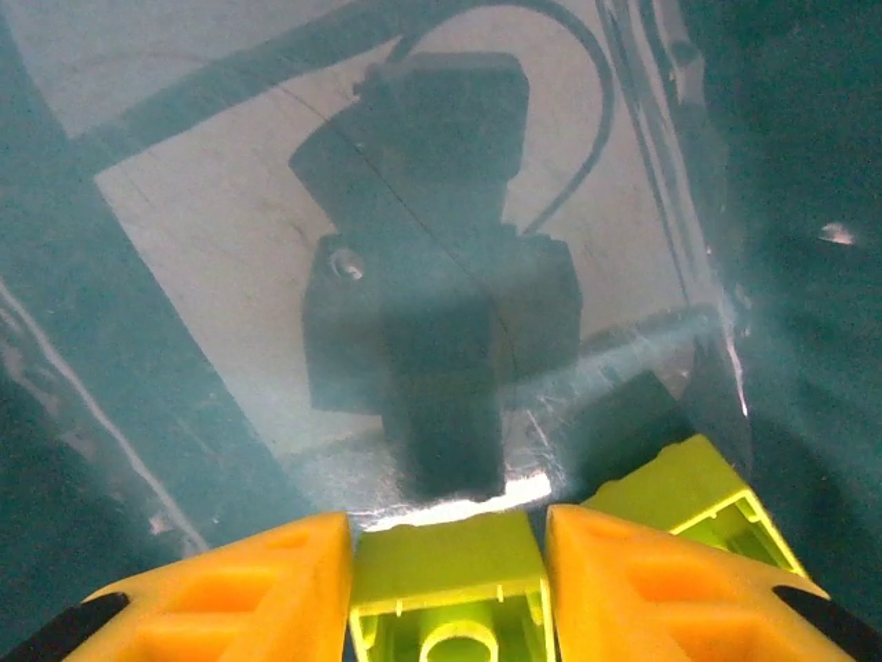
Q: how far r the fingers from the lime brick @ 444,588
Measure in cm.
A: 1.4 centimetres
